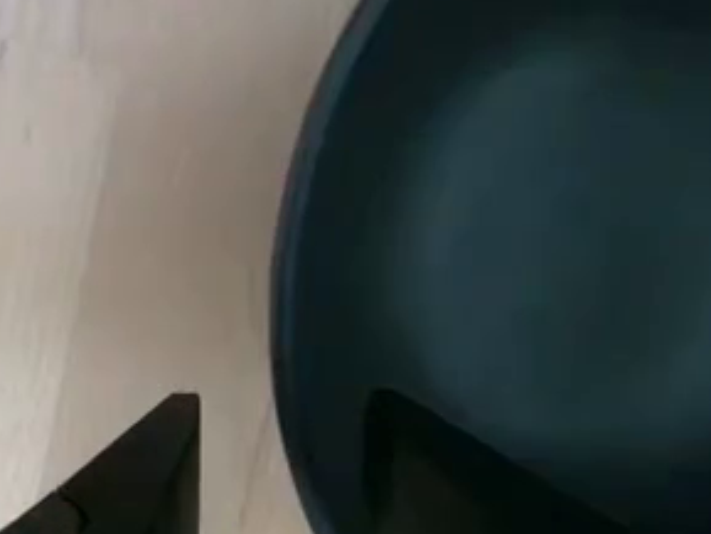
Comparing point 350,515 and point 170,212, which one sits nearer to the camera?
point 350,515

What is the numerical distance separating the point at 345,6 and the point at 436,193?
0.054m

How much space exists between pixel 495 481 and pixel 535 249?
0.087 metres

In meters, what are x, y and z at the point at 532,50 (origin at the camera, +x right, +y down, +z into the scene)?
(0.029, -0.036, 0.141)

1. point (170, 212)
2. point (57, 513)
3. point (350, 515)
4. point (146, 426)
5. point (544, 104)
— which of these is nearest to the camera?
point (57, 513)

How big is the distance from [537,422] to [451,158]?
0.179 feet

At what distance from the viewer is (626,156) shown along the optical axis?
160 mm

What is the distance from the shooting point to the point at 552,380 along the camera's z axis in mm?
161

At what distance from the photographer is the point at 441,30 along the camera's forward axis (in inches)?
4.98

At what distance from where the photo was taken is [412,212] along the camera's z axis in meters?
0.144

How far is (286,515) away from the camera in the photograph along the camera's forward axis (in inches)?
7.46

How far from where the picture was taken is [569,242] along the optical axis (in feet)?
0.534

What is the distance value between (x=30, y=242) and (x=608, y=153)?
0.117 metres

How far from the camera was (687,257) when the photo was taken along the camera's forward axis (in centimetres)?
16.7

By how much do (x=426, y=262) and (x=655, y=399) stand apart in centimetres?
5.5

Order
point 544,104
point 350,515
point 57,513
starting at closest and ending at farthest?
point 57,513, point 350,515, point 544,104

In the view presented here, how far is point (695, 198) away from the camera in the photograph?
16.4 centimetres

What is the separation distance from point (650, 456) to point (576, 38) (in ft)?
0.267

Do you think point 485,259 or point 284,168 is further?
point 284,168

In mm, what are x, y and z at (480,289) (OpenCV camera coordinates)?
(22, 4, 155)

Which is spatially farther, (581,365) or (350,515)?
(581,365)

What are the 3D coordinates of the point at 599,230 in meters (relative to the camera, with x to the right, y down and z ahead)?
(0.045, -0.007, 0.164)

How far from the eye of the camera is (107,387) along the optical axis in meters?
0.172
